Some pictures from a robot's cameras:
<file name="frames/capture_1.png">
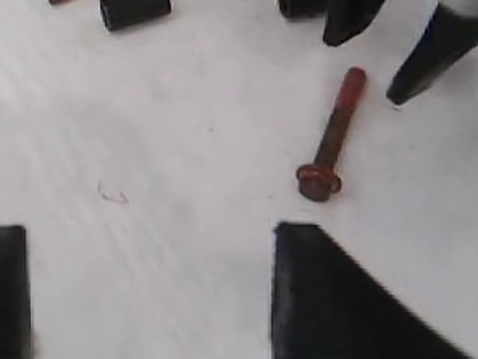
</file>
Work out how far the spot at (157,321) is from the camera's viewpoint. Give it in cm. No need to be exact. 34 cm.
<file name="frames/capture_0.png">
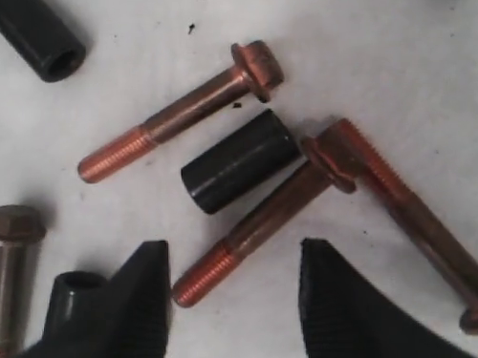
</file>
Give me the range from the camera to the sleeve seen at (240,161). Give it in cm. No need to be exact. Close to 14 cm.
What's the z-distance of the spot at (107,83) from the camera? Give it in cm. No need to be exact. The camera is 16 cm from the spot at (107,83).
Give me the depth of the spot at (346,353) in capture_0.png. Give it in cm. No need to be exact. Roughly 8 cm from the viewpoint.
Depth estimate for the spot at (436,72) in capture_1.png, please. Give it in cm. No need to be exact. Its depth is about 27 cm.
